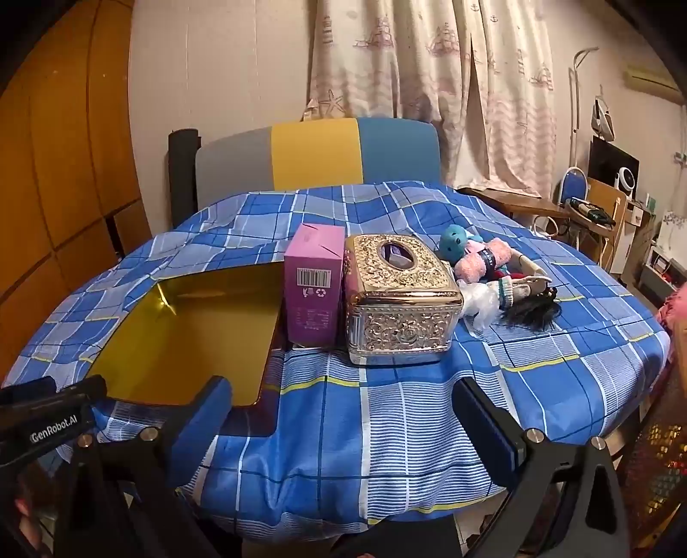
### Find the distance between pixel (438, 485) and the camera. In millimetres, please. Format: JSON
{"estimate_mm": 179}

### In terms of depth, which comes first from the camera: pixel (304, 284) or pixel (208, 126)? Format: JSON
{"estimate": "pixel (304, 284)"}

### Let me know the depth of pixel (552, 207). In millimetres, please. Format: JSON
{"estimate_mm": 1010}

### distance camera pixel (245, 478)
In millimetres, please. Format: JSON
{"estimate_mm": 188}

